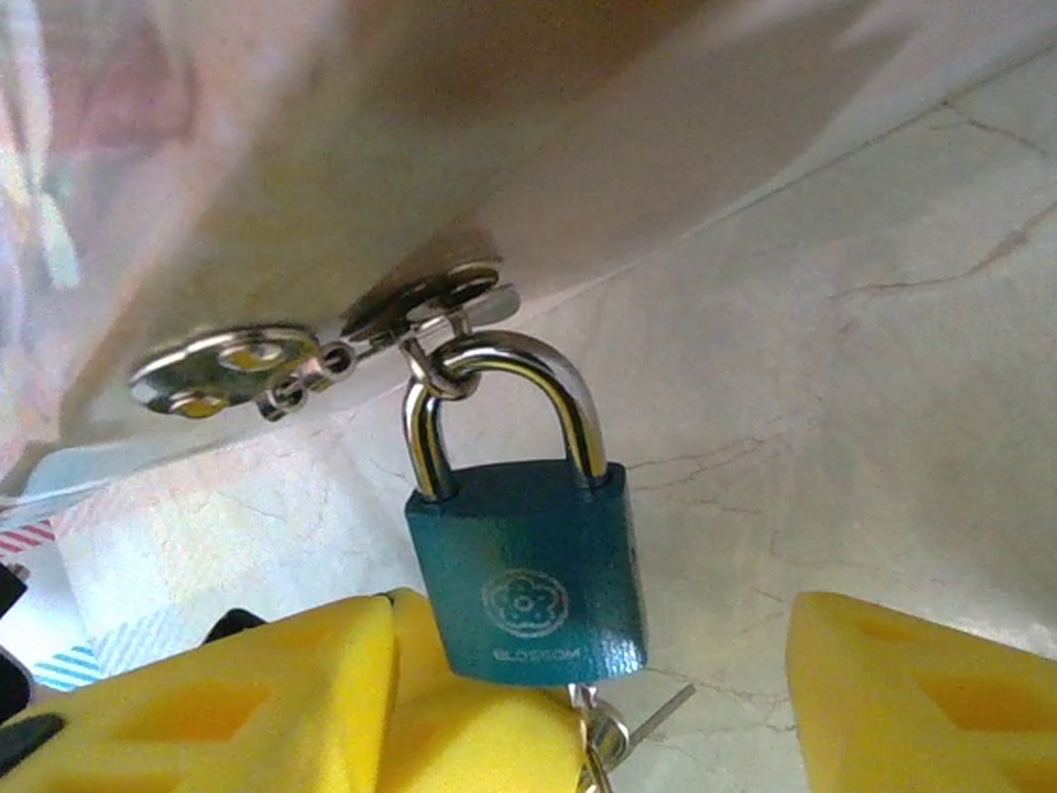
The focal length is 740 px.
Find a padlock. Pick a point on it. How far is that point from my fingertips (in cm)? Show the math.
Where the fingertips would meet: at (591, 632), depth: about 9.3 cm
Padlock: at (523, 544), depth: about 7.9 cm
Forward = object depth - fingertip depth = 7.9 - 9.3 = -1.4 cm
Right of the fingertips: about -0.7 cm
Down from the fingertips: about -1.5 cm
Straight-line distance = sqrt(forward^2 + right^2 + down^2) = sqrt((-1.4)^2 + (-0.7)^2 + (-1.5)^2) = 2.2 cm
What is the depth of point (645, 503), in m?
0.137
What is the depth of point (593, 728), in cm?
9.5
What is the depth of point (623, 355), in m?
0.133
